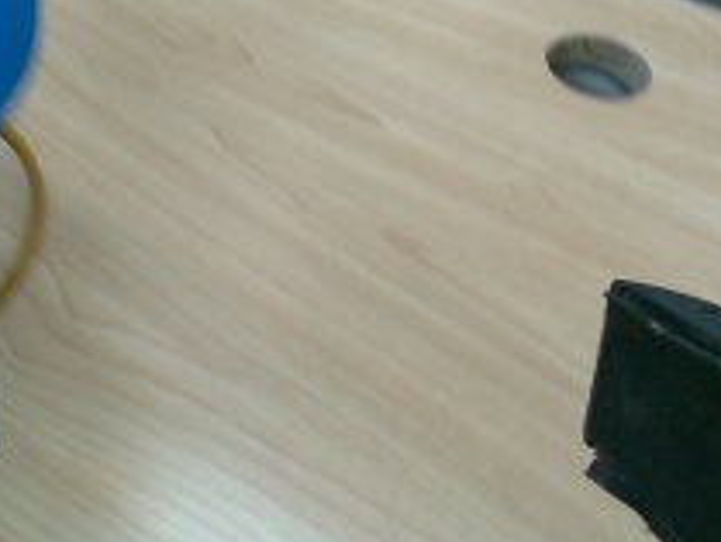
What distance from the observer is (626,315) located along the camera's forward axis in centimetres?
9.5

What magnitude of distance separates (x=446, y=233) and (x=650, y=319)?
0.733 ft

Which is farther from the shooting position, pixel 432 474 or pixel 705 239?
pixel 705 239

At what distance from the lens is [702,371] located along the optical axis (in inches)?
3.32

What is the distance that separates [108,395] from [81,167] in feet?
0.363

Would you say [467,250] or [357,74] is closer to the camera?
[467,250]

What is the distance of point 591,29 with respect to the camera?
41.3 centimetres

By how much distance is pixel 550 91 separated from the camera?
0.378 m

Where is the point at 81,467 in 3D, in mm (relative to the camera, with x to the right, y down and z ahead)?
(-90, 64, 231)

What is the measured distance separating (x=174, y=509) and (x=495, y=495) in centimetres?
10.2

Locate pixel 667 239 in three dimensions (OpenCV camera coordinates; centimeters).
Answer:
(12.1, -1.3, 32.9)

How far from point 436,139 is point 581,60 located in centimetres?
10.1

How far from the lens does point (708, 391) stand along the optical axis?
84mm

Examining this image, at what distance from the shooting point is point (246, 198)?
30.9 cm

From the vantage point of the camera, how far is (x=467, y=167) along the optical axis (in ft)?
1.111

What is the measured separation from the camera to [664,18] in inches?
16.78

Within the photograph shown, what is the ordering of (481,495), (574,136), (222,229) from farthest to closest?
1. (574,136)
2. (222,229)
3. (481,495)
